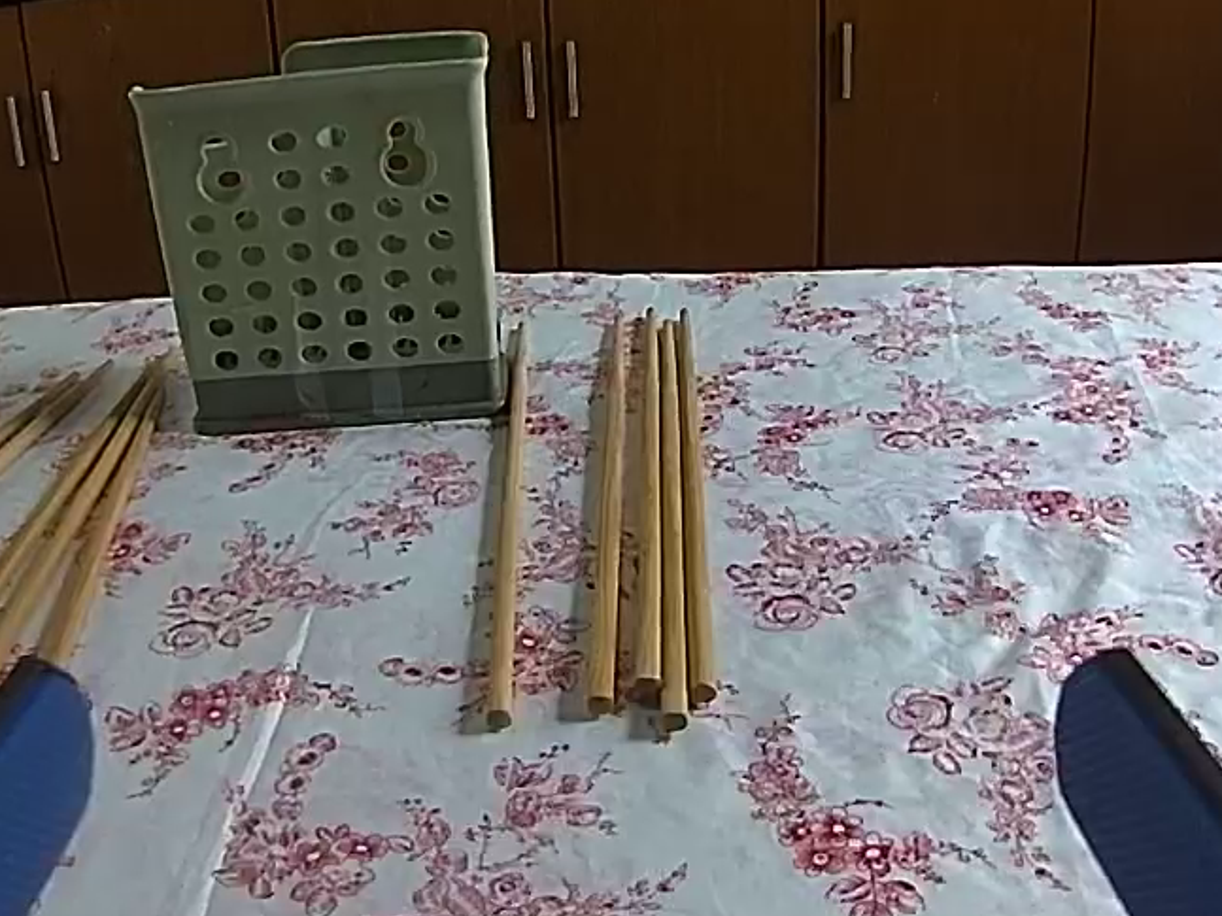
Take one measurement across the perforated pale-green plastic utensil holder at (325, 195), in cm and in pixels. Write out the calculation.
Real size ≈ 12.6 cm
Edges: (162, 242), (492, 223)
Apparent size = √((492 - 162)² + (242 - 223)²) = 331 px
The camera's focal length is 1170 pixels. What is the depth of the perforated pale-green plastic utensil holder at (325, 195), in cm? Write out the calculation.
Distance from the camera = focal length × real size / apparent size = 1170 × 12.6 / 331 = 44.5 cm
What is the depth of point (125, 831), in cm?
25.4
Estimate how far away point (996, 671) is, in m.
0.297
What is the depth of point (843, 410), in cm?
44.9
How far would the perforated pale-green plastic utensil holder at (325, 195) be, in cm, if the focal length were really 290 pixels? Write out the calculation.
Distance from the camera = focal length × real size / apparent size = 290 × 12.6 / 331 = 11.0 cm
